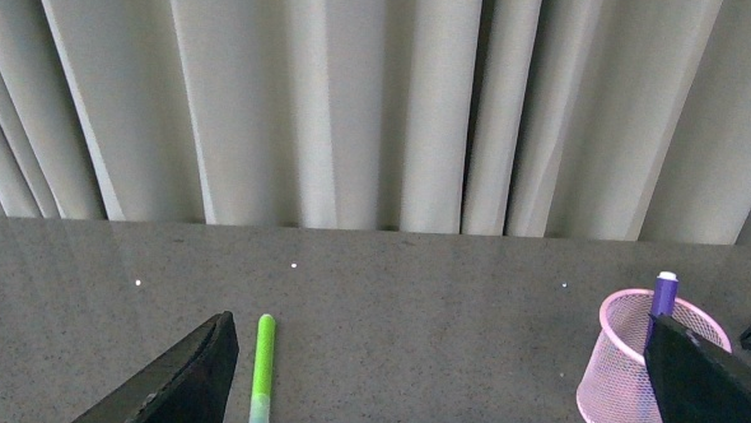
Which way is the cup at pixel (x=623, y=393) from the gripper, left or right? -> From what I can see, right.
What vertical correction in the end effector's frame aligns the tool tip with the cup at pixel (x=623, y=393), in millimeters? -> The TCP, moving up or down in the gripper's own frame to center on the cup at pixel (x=623, y=393), needs to go 227 mm down.
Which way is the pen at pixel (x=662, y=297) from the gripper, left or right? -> From what I can see, right.
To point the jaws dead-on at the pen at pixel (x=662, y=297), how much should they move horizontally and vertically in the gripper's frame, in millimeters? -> The gripper should go 204 mm right and 175 mm down.
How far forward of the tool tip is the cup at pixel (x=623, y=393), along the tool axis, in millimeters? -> 188 mm more.
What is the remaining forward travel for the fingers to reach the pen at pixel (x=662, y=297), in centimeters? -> 23.7 cm.
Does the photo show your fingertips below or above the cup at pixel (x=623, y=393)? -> The fingertips appear above the cup at pixel (x=623, y=393) in the photo.
